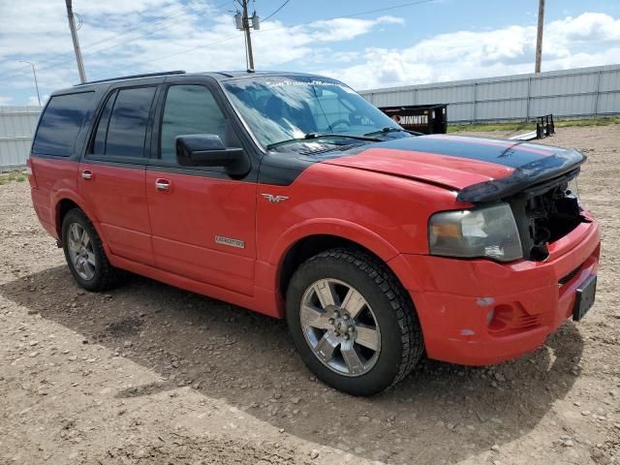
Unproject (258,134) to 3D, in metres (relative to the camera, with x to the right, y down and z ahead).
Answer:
(-0.33, -0.63, 3.22)

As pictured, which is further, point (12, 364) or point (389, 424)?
point (12, 364)

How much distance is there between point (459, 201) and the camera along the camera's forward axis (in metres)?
2.34

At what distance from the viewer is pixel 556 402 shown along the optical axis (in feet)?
9.03

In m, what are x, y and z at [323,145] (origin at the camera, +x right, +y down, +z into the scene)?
(0.08, -0.56, 3.26)

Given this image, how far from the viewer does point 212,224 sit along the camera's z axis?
3.37m

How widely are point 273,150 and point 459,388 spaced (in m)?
1.81

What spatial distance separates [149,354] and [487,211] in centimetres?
253

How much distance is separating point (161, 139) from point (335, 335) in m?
1.99

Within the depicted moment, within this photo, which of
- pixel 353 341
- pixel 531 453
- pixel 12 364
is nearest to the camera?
pixel 531 453

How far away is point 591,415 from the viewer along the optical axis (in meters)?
2.62

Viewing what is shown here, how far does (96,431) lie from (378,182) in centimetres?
202

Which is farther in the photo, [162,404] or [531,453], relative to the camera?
[162,404]

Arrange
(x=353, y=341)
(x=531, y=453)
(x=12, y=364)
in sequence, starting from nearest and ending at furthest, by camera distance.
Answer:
(x=531, y=453), (x=353, y=341), (x=12, y=364)

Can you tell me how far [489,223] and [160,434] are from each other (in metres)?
2.01

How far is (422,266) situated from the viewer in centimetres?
244

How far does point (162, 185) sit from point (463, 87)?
88.2 ft

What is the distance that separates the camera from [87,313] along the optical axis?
4.42 m

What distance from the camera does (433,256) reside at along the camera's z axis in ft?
7.90

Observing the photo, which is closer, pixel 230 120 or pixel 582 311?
pixel 582 311

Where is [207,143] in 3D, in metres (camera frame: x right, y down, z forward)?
(-0.61, -0.53, 3.00)

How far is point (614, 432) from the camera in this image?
8.16ft

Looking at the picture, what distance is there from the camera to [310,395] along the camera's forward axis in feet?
9.75
